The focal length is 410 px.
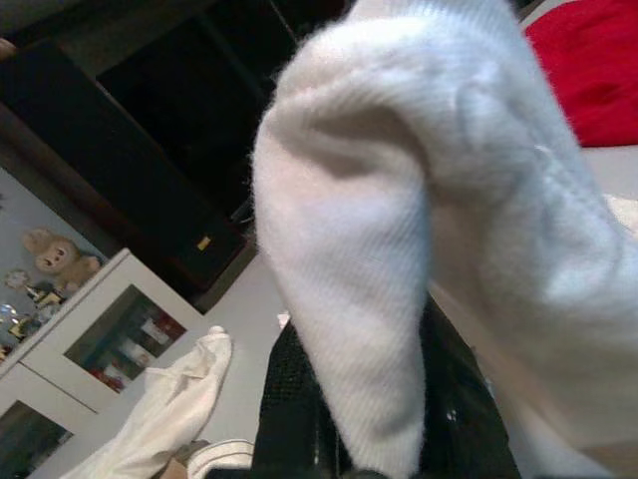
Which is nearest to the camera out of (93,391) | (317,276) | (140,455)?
(317,276)

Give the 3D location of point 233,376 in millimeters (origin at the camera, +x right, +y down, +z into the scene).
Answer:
(-121, 190, 562)

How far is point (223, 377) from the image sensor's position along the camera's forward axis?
1.893ft

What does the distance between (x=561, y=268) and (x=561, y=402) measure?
3.7 centimetres

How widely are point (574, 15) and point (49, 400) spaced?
1.363 metres

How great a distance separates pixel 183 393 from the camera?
555mm

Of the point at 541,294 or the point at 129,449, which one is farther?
the point at 129,449

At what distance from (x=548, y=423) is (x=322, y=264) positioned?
0.238ft

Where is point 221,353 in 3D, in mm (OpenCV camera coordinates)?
(-151, 172, 614)

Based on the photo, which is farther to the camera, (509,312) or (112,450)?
(112,450)

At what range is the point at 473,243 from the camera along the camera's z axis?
0.062 meters

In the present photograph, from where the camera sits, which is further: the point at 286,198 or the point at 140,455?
the point at 140,455

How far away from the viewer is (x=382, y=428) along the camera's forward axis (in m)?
0.057

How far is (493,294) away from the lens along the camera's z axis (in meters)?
0.065

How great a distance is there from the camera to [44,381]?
3.361 feet

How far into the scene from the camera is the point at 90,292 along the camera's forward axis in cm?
112.8

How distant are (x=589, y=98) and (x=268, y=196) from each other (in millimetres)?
476

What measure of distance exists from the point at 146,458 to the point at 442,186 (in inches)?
20.96

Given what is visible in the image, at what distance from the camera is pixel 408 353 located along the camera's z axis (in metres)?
0.057

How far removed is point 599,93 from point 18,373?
128.6 cm

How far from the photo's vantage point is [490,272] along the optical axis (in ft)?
0.205

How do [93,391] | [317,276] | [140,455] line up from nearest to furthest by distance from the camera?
[317,276]
[140,455]
[93,391]

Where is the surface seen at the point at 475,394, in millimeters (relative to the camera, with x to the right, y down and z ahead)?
(26, 26, 68)
